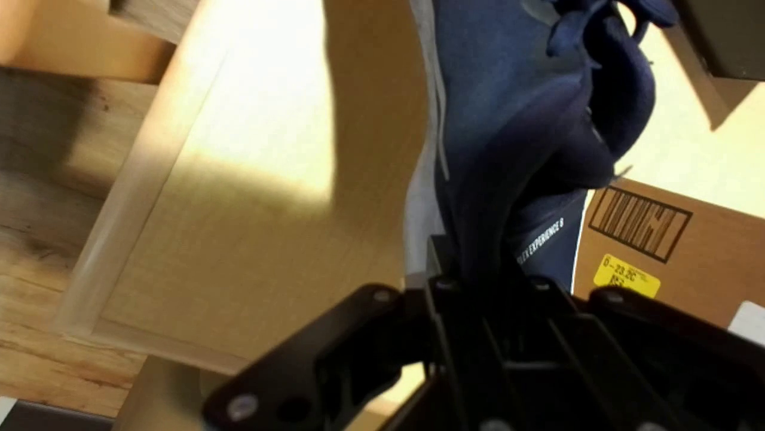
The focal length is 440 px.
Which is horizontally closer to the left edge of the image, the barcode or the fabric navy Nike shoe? the fabric navy Nike shoe
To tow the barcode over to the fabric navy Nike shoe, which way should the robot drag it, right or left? left
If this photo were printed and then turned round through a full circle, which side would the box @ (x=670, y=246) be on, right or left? right
